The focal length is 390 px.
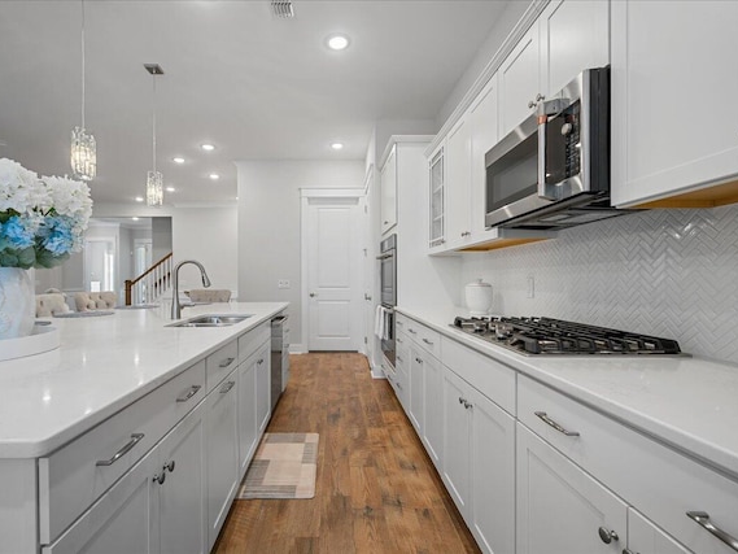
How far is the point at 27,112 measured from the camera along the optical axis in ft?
13.5

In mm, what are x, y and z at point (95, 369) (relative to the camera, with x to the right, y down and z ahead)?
(-726, 244, 1016)

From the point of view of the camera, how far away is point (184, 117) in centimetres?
433

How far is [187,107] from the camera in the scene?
4.07 metres

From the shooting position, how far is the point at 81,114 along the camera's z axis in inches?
166

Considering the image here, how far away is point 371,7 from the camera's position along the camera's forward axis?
260 cm

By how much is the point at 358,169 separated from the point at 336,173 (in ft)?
1.10

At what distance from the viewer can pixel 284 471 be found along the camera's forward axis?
2245 mm

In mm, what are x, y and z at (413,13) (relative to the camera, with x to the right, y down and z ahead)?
(299, -1800, 2672)

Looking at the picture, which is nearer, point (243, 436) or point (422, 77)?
point (243, 436)

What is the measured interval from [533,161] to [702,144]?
27.7 inches

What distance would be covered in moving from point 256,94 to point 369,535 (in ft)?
12.3

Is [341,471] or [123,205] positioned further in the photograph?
[123,205]

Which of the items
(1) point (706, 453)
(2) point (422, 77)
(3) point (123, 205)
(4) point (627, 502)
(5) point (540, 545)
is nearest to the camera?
(1) point (706, 453)

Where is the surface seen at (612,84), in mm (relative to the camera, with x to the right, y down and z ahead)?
(735, -579, 1193)

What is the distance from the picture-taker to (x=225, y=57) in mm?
3152

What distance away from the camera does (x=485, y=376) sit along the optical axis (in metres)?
1.45

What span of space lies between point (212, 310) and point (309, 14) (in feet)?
7.32

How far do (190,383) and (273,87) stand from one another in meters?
3.28

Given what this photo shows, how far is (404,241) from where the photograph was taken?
359 centimetres

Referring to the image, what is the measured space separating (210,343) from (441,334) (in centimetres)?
113

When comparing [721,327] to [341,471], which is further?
[341,471]

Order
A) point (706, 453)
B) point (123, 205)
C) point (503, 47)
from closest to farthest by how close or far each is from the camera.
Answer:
point (706, 453) < point (503, 47) < point (123, 205)
